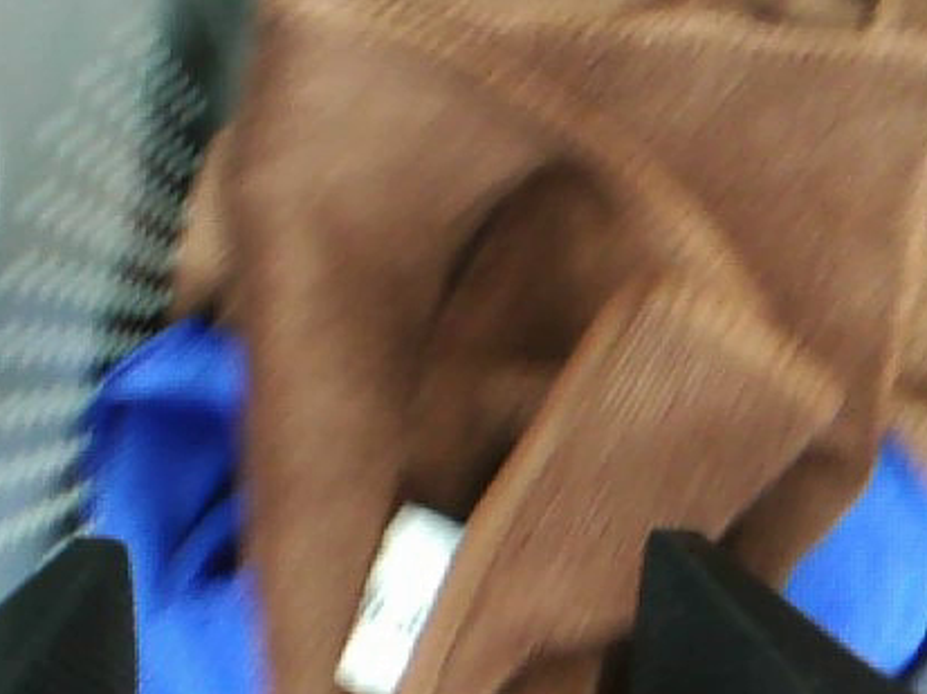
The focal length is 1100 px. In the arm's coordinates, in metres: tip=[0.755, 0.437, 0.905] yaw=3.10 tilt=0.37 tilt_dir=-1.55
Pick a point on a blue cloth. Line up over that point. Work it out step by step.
Blue cloth: at (171, 486)
Going straight down, the gripper lands at: (379, 521)
Error right in the picture ≈ -0.041 m
Error up in the picture ≈ -0.001 m
Picture right, in the arm's axes = (cos(yaw), sin(yaw)) = (cos(3.10), sin(3.10)) = (-0.999, 0.042)
Picture up, in the arm's axes = (-sin(yaw), cos(yaw)) = (-0.042, -0.999)
Move = error right × picture right + error up × picture up = -0.041 × (-0.999, 0.042) + (-0.001) × (-0.042, -0.999) = (0.041, -0.001) m
Target = tip + move = (0.755, 0.437) + (0.041, -0.001) = (0.796, 0.436) m
Distance to move = √(0.041² + (-0.001)²) = 0.041 m
Lined up before moving (within 0.02 m)? 0.041 ≥ 0.02, so no
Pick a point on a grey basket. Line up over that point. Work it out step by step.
Grey basket: at (50, 284)
Going straight down, the gripper lands at: (379, 521)
Error right in the picture ≈ -0.053 m
Error up in the picture ≈ 0.037 m
Picture right, in the arm's axes = (cos(yaw), sin(yaw)) = (cos(3.10), sin(3.10)) = (-0.999, 0.042)
Picture up, in the arm's axes = (-sin(yaw), cos(yaw)) = (-0.042, -0.999)
Move = error right × picture right + error up × picture up = -0.053 × (-0.999, 0.042) + 0.037 × (-0.042, -0.999) = (0.051, -0.039) m
Target = tip + move = (0.755, 0.437) + (0.051, -0.039) = (0.806, 0.398) m
Distance to move = √(0.051² + (-0.039)²) = 0.064 m
Lined up before moving (within 0.02 m)? 0.064 ≥ 0.02, so no
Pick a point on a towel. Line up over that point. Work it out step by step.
Towel: at (564, 216)
Going straight down, the gripper lands at: (379, 521)
Error right in the picture ≈ 0.033 m
Error up in the picture ≈ 0.052 m
Picture right, in the arm's axes = (cos(yaw), sin(yaw)) = (cos(3.10), sin(3.10)) = (-0.999, 0.042)
Picture up, in the arm's axes = (-sin(yaw), cos(yaw)) = (-0.042, -0.999)
Move = error right × picture right + error up × picture up = 0.033 × (-0.999, 0.042) + 0.052 × (-0.042, -0.999) = (-0.035, -0.051) m
Target = tip + move = (0.755, 0.437) + (-0.035, -0.051) = (0.720, 0.386) m
Distance to move = √((-0.035)² + (-0.051)²) = 0.062 m
Lined up before moving (within 0.02 m)? 0.062 ≥ 0.02, so no
